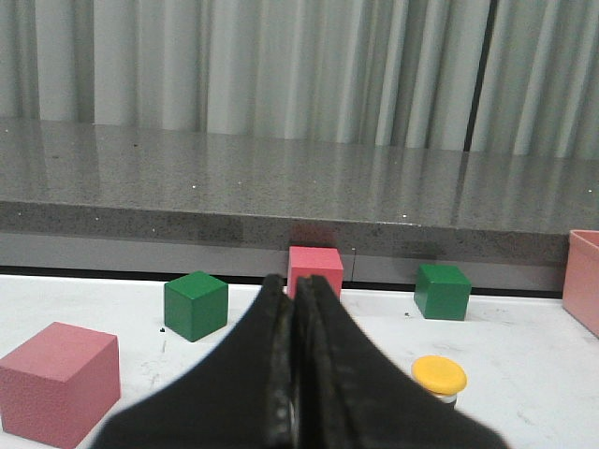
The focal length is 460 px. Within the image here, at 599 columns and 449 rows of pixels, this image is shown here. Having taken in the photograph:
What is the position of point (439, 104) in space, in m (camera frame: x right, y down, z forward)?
(0.321, -0.229, 1.062)

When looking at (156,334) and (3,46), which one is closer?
(156,334)

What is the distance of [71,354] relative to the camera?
0.339 m

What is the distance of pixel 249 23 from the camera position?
102.4 cm

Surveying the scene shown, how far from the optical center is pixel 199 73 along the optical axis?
1.093 m

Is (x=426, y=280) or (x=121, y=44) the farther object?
(x=121, y=44)

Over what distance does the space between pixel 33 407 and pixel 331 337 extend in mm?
327

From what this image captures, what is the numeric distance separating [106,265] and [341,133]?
65.8cm

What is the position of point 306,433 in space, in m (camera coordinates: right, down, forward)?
(0.001, 0.043, 0.087)

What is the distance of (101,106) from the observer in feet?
3.575

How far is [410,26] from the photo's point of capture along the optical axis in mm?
1008

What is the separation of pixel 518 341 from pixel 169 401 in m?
0.535

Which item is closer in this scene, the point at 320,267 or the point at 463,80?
the point at 320,267

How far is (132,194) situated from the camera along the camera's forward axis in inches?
23.91

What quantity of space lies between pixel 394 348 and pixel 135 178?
44.1cm

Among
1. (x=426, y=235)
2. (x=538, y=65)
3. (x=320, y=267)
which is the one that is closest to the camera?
(x=320, y=267)

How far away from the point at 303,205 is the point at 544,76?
0.730m

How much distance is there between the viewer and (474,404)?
409 millimetres

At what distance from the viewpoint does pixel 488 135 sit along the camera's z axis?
1.085 meters

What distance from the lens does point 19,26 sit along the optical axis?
41.27 inches

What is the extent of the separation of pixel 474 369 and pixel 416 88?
725mm

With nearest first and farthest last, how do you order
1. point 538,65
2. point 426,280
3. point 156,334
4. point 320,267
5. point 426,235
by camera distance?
point 156,334 → point 320,267 → point 426,280 → point 426,235 → point 538,65

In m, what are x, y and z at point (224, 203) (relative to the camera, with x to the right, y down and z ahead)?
(-0.100, 0.000, 0.603)
